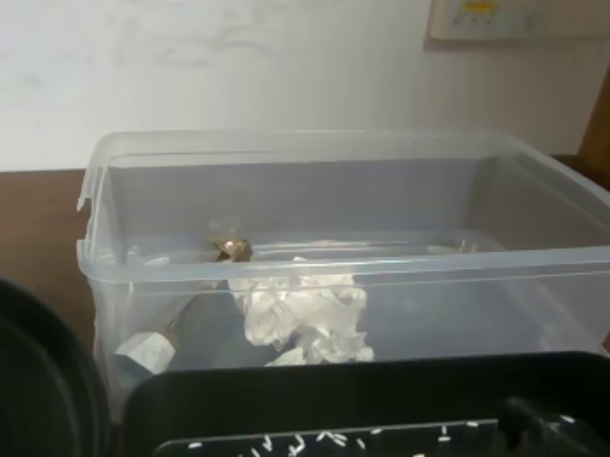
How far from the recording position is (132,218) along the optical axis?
42.7cm

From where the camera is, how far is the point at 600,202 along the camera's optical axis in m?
0.375

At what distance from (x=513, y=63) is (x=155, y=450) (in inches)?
23.10

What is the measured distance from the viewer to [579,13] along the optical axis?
663 mm

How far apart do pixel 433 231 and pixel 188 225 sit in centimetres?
21.4

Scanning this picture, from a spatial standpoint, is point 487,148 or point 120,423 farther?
point 487,148

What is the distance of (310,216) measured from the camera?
1.561 feet

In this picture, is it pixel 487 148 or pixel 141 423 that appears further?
pixel 487 148

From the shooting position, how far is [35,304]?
34.7cm

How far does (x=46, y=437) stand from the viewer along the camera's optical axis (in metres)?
0.284

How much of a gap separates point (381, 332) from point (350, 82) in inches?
14.70

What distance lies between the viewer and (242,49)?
1.899ft

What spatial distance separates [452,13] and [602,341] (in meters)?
0.379

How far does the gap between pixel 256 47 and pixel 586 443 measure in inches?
21.83

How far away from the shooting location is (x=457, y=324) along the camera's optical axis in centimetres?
34.3

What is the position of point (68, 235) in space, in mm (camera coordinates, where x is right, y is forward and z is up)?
(-205, 467, -6)

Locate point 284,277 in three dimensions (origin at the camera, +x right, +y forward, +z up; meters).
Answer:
(-0.011, 0.283, -0.024)

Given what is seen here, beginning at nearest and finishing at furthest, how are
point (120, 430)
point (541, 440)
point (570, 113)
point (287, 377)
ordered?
point (541, 440) → point (120, 430) → point (287, 377) → point (570, 113)

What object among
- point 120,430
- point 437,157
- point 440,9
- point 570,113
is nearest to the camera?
point 120,430

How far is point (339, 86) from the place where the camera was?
0.633 meters

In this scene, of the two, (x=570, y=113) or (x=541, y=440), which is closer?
(x=541, y=440)

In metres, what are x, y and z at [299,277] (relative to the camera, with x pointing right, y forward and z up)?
(-0.003, 0.283, -0.024)

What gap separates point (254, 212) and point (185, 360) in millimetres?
174
